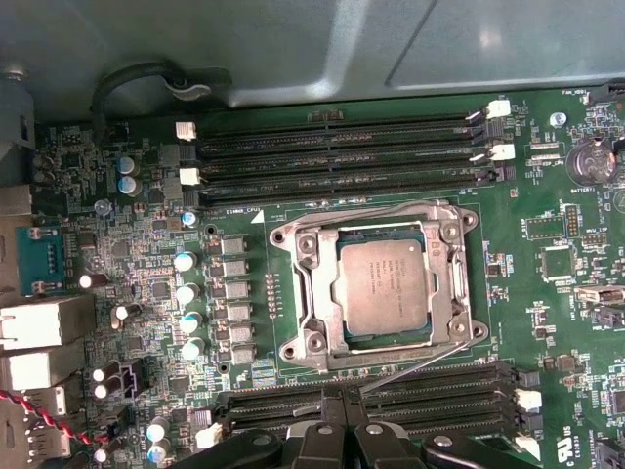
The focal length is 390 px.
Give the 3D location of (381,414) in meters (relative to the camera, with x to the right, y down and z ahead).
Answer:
(0.033, 0.084, 0.183)

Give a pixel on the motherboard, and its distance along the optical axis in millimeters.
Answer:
(547, 265), 194 millimeters

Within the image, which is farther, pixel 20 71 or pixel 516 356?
pixel 516 356

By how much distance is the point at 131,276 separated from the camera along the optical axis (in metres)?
0.183

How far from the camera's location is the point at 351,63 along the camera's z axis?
155mm

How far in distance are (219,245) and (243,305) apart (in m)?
0.031

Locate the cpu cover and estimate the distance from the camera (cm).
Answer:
(312, 283), 18.1 cm

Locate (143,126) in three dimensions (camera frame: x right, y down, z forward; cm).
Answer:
(-8.1, -5.4, 18.4)

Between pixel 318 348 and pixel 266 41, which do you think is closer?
pixel 266 41

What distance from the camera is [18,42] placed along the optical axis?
4.69 inches

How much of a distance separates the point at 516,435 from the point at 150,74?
0.727 feet

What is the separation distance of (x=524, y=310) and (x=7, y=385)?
23.3 cm

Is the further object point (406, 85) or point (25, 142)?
point (406, 85)

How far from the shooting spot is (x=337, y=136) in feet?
0.613

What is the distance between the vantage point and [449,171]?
18.9cm

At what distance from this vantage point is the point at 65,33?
119mm

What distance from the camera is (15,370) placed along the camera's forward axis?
0.152 m

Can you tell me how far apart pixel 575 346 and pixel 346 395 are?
13.4 centimetres

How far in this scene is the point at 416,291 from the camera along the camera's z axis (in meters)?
0.182
